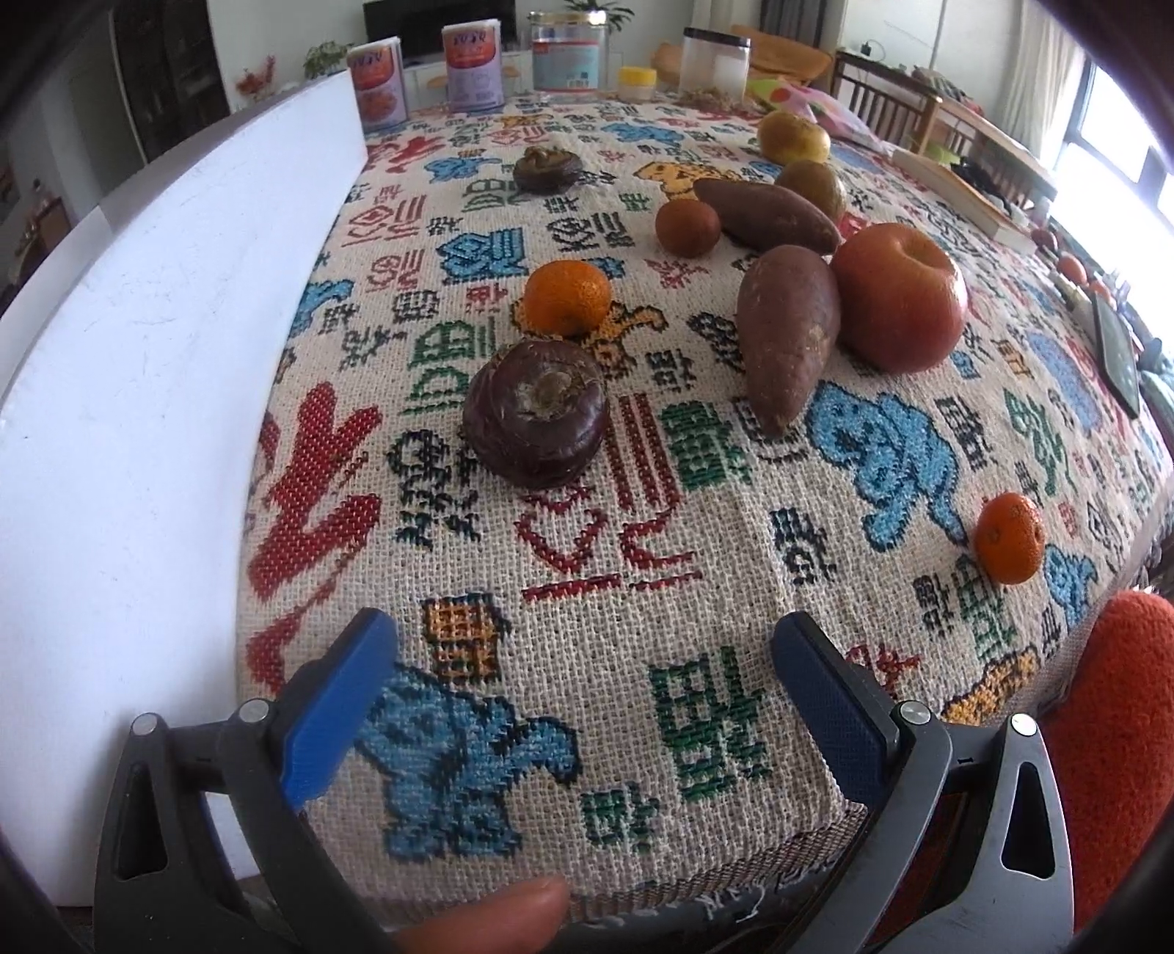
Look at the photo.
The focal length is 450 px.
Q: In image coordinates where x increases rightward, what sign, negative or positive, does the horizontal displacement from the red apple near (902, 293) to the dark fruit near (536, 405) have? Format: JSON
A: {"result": "negative"}
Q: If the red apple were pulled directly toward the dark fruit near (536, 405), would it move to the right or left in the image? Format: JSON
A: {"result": "left"}
